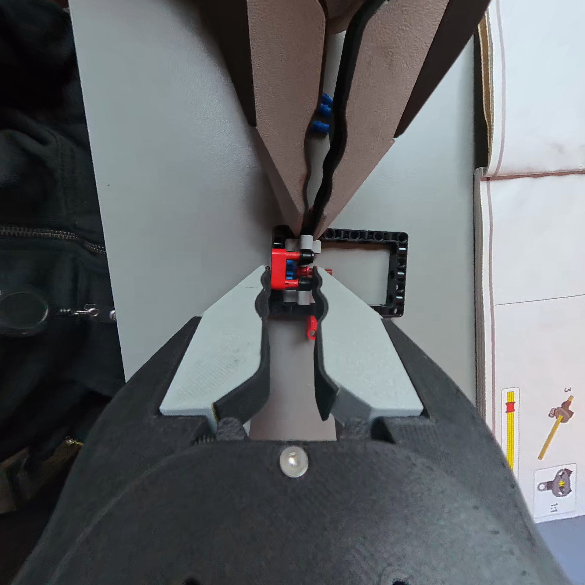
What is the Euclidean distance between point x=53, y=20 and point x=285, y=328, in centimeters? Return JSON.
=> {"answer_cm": 23.3}
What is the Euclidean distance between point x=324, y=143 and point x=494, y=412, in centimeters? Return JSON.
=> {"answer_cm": 22.4}
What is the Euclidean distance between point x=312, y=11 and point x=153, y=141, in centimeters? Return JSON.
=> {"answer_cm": 11.8}
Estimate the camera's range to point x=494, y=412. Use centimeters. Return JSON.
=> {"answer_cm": 18.0}
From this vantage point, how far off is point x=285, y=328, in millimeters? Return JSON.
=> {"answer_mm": 168}
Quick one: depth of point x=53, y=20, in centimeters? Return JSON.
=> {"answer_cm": 14.7}
